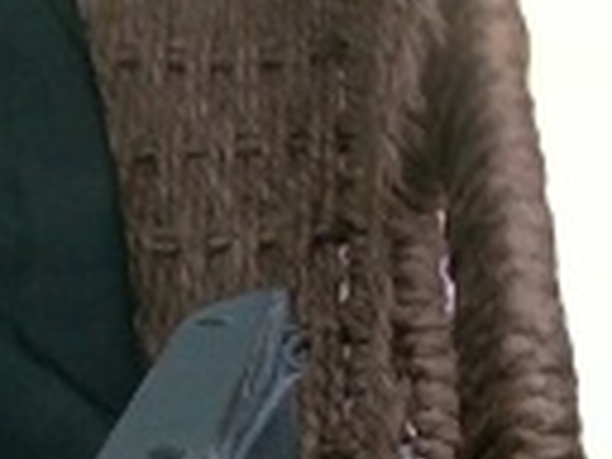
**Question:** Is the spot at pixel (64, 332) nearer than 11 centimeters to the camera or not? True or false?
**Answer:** False

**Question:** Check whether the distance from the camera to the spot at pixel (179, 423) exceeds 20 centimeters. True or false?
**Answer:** False

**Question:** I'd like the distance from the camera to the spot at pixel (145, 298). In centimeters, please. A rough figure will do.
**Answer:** The camera is 24 centimeters from the spot at pixel (145, 298).

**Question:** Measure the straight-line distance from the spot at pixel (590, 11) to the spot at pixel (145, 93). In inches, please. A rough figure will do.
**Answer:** Straight line: 5 inches.

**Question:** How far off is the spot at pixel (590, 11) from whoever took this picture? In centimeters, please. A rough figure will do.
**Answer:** Maybe 29 centimeters.

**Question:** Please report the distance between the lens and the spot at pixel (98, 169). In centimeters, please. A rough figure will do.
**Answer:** Around 21 centimeters.

